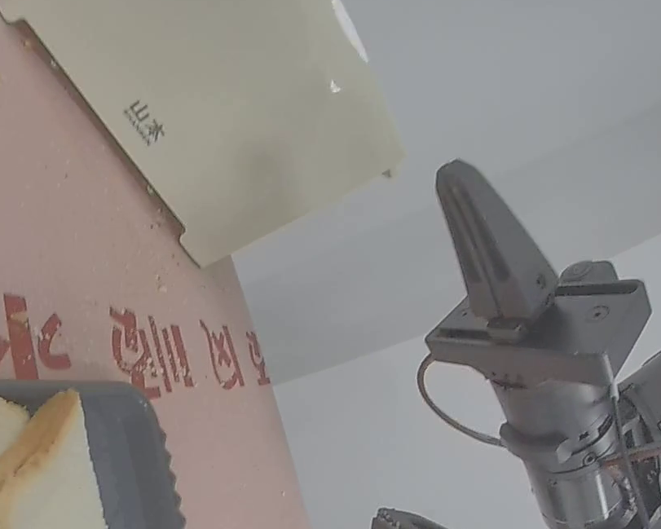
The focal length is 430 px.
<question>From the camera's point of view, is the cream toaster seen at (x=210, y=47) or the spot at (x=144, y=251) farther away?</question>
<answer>the spot at (x=144, y=251)</answer>
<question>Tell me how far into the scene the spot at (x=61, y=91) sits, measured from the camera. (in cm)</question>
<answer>~23.8cm</answer>
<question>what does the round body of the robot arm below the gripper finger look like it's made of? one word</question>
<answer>metal</answer>
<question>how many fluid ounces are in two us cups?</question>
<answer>there are 16 us fluid ounces in two us cups.</answer>
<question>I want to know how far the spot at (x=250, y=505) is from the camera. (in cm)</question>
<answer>~28.4cm</answer>
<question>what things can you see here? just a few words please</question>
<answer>cream appliance, bread, grey tray, pink surface, robot gripper</answer>
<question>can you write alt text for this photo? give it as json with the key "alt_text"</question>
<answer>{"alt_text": "a tilted view of a cream appliance and sliced bread in a dark grey tray on a pink surface with red lettering, with a robot gripper at the right"}</answer>
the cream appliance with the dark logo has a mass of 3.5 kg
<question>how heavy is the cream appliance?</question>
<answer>the cream appliance has a mass of 3.5 kg.</answer>
